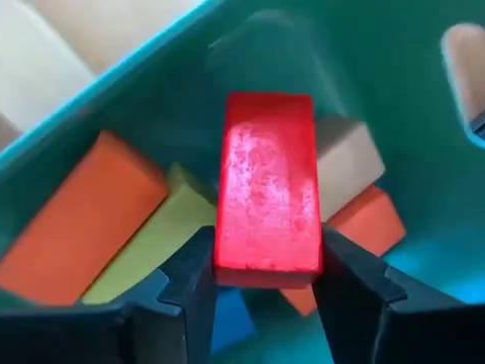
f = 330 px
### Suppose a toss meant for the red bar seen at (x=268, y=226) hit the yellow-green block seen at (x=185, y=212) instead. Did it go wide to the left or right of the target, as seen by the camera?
left

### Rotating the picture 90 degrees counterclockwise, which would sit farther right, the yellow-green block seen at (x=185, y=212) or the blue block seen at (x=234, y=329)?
the blue block

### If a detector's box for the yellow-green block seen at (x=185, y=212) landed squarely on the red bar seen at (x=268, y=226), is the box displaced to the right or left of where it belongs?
right

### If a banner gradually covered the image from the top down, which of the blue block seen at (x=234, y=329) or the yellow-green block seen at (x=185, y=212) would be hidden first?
the yellow-green block

